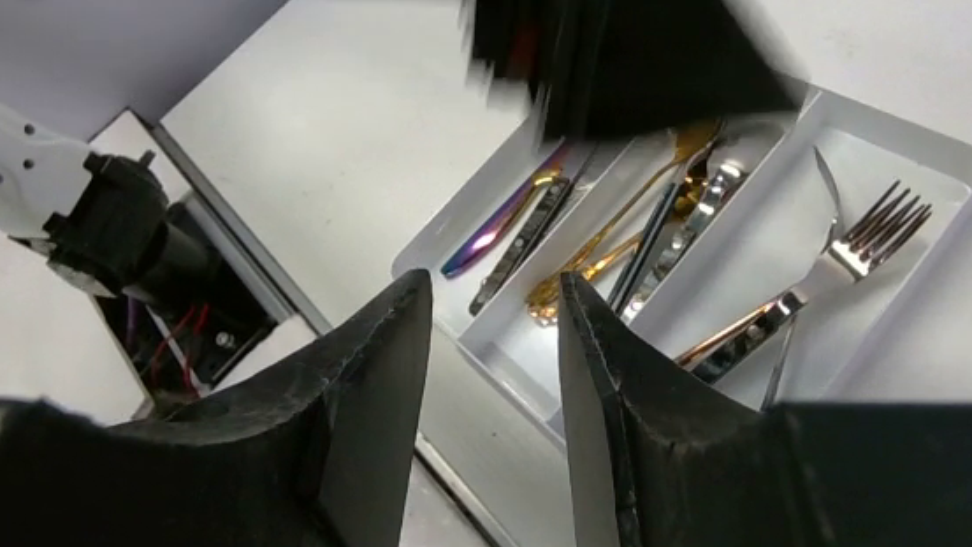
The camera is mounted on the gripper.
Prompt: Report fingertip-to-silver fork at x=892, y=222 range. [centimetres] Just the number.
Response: 29.8

